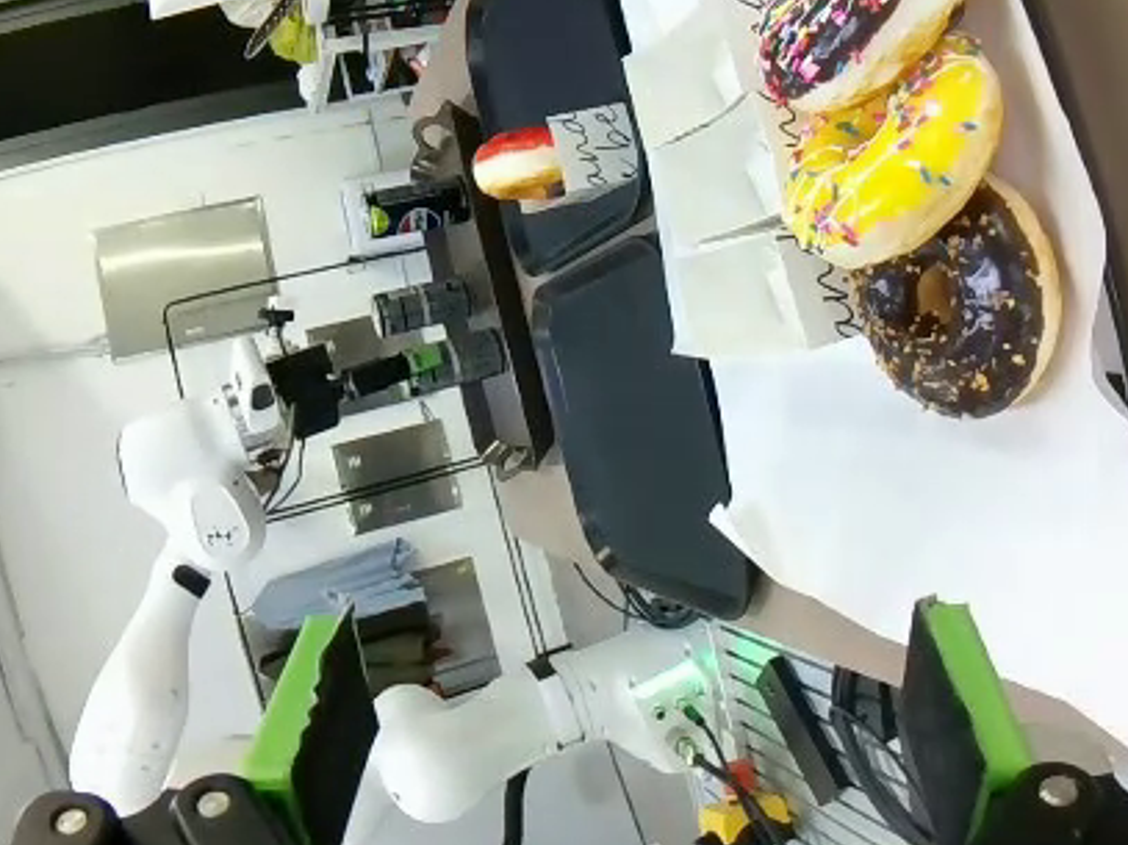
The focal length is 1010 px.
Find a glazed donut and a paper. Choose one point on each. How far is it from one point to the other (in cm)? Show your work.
Glazed donut: at (519, 162), depth ≈ 64.6 cm
Paper: at (1026, 525), depth ≈ 36.1 cm
Gap in the image plane ≈ 28.7 cm
Depth gap = 64.6 − 36.1 = 28.5 cm
Total distance = √(gap in the image plane² + depth gap²) = √(28.7² + 28.5²) = 40.4 cm
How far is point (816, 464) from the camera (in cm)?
48.4
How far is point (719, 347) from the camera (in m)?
0.498
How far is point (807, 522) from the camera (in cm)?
50.0
